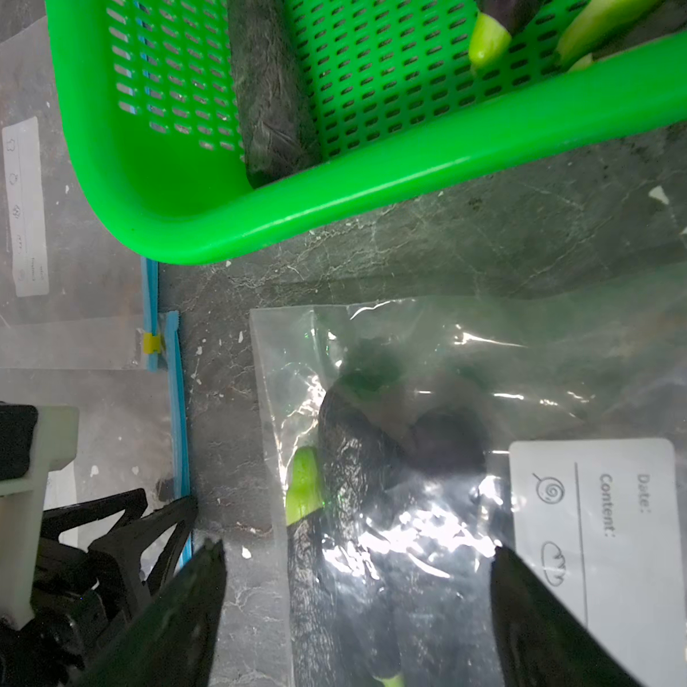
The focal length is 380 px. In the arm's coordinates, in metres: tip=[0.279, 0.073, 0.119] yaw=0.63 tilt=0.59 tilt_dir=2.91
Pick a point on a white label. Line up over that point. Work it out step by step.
White label: at (593, 492)
Going straight down, the gripper lands at: (438, 463)
Error right in the image ≈ 0.058 m
Error up in the image ≈ 0.000 m
Image right, in the arm's axes = (cos(yaw), sin(yaw)) = (cos(0.63), sin(0.63)) = (0.808, 0.589)
Image up, in the arm's axes = (-sin(yaw), cos(yaw)) = (-0.589, 0.808)
Move = error right × image right + error up × image up = 0.058 × (0.808, 0.589) + 0.000 × (-0.589, 0.808) = (0.047, 0.034) m
Goal = tip + move = (0.279, 0.073) + (0.047, 0.034) = (0.326, 0.107) m
Length of the move = √(0.047² + 0.034²) = 0.058 m
Lined up before moving (within 0.02 m)? 0.058 ≥ 0.02, so no
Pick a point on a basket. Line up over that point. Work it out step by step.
Basket: at (142, 82)
Going straight down, the gripper lands at: (438, 463)
Error right in the image ≈ -0.118 m
Error up in the image ≈ 0.154 m
Image right, in the arm's axes = (cos(yaw), sin(yaw)) = (cos(0.63), sin(0.63)) = (0.808, 0.589)
Image up, in the arm's axes = (-sin(yaw), cos(yaw)) = (-0.589, 0.808)
Move = error right × image right + error up × image up = -0.118 × (0.808, 0.589) + 0.154 × (-0.589, 0.808) = (-0.186, 0.055) m
Goal = tip + move = (0.279, 0.073) + (-0.186, 0.055) = (0.093, 0.128) m
Length of the move = √((-0.186)² + 0.055²) = 0.194 m
Lined up before moving (within 0.02 m)? 0.194 ≥ 0.02, so no
